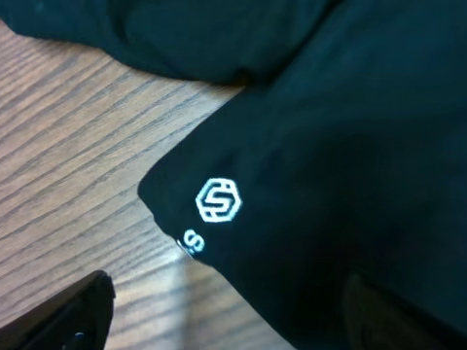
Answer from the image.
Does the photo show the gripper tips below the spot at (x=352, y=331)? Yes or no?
No.
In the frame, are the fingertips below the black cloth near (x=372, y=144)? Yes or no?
Yes.
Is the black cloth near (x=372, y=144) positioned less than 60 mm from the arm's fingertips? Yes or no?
No.
